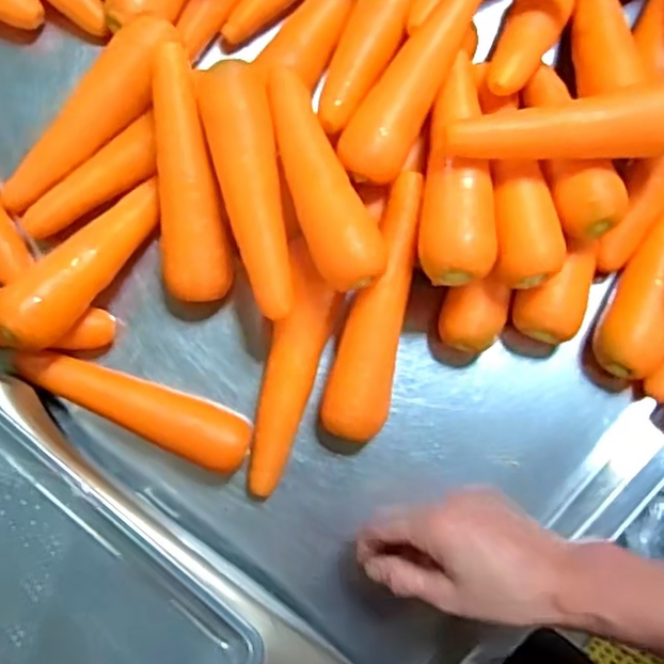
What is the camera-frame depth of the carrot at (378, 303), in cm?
48.7
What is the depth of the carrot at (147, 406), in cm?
48.2
